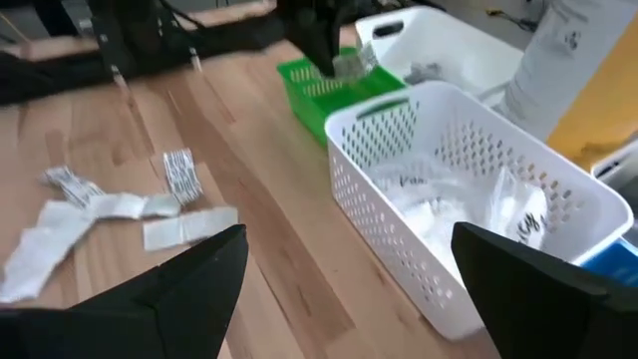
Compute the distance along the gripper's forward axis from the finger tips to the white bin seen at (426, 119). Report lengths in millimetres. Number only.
244
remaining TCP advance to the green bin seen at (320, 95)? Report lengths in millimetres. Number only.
359
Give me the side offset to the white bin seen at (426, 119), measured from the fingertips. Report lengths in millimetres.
95 to the right
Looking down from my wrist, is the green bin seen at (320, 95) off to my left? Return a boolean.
true
